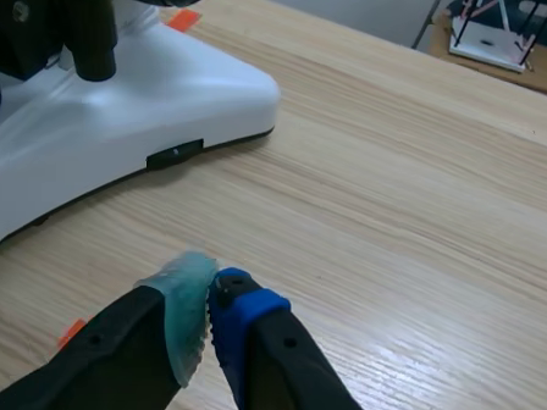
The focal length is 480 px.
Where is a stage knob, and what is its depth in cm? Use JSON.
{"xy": [95, 39], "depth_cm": 23.4}
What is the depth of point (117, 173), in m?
0.308
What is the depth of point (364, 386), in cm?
26.6
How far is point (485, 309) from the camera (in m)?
0.301
